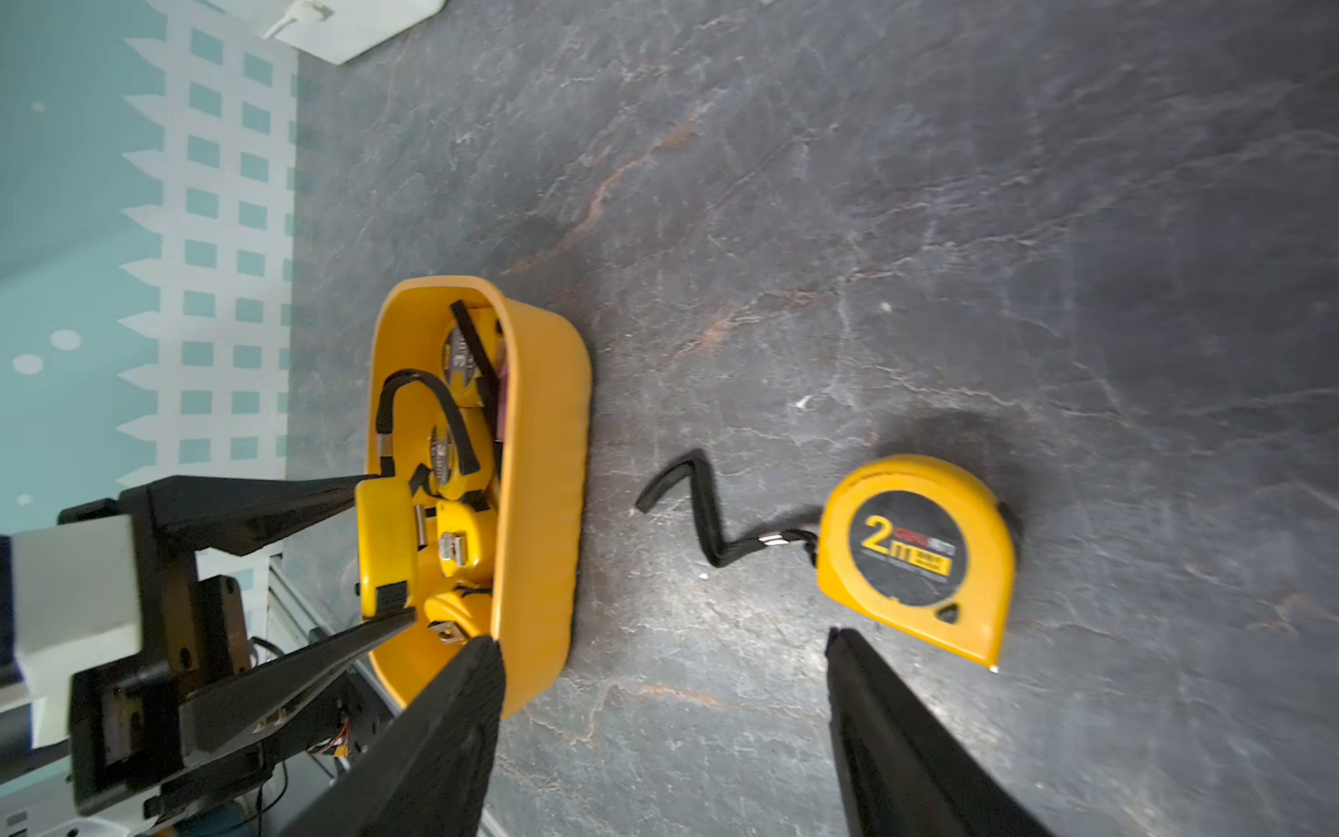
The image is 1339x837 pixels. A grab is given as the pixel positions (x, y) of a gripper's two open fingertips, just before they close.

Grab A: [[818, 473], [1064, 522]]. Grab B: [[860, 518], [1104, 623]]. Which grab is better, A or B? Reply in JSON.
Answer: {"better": "A", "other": "finger_hits_object"}

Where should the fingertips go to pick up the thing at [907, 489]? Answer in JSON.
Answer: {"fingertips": [[812, 507], [1054, 587]]}

